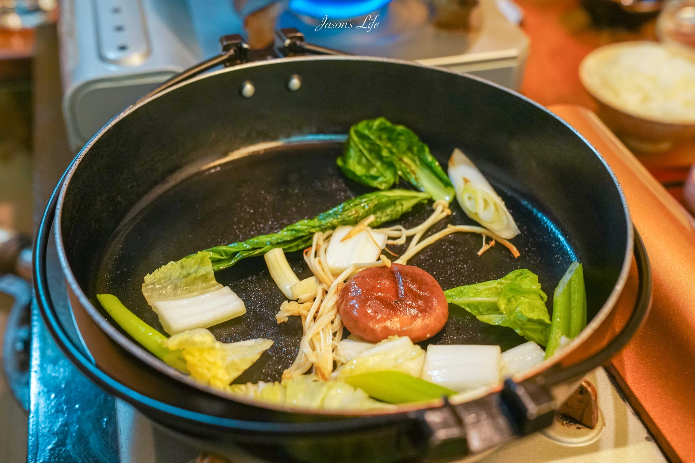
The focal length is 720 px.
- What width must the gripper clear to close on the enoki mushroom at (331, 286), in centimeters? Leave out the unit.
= 4.7
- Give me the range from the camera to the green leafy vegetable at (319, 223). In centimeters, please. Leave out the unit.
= 29.8
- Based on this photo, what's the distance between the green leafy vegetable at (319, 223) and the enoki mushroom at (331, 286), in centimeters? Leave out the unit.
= 3.5
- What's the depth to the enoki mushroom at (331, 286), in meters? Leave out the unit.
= 0.273
